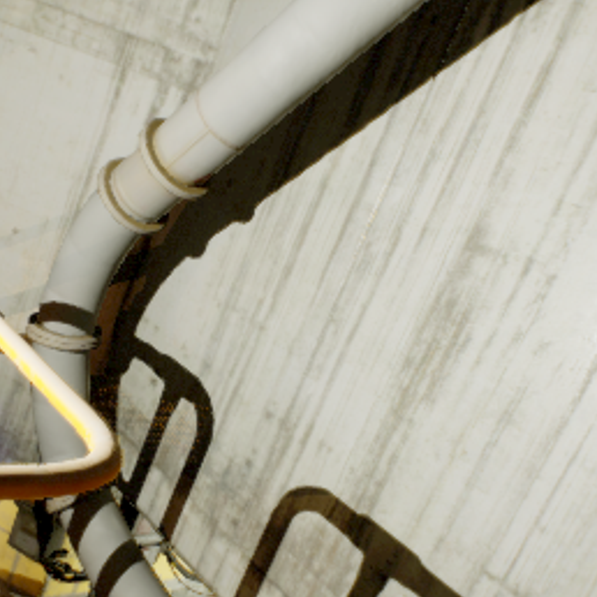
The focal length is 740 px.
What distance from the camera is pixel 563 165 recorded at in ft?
15.3

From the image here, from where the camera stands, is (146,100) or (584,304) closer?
(584,304)

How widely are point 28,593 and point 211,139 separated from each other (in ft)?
18.4

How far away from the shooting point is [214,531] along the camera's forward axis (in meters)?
5.96

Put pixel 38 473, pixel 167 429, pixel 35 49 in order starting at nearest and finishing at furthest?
pixel 38 473, pixel 167 429, pixel 35 49

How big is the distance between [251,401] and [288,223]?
145cm

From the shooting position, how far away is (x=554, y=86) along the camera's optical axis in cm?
477

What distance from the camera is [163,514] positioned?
6.37 meters

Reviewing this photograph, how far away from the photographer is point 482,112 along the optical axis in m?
5.04

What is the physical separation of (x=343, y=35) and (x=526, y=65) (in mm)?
1251

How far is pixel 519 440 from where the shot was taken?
4.55 meters

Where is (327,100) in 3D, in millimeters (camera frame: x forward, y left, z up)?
(5871, -170, 1497)

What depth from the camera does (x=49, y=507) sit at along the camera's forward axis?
6015mm

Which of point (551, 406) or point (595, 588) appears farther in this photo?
point (551, 406)

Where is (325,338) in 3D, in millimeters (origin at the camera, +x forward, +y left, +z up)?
(5543, -155, -312)

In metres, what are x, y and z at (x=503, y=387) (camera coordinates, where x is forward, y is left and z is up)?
(4.66, -1.18, -0.55)

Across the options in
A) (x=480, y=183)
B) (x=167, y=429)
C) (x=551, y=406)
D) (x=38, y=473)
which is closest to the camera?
(x=38, y=473)

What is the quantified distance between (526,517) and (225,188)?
3.57m

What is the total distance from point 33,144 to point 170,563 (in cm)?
515

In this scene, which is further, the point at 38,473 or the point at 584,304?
the point at 584,304

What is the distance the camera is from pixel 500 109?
4.96m

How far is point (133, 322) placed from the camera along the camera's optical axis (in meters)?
7.03

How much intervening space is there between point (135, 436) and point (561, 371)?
153 inches
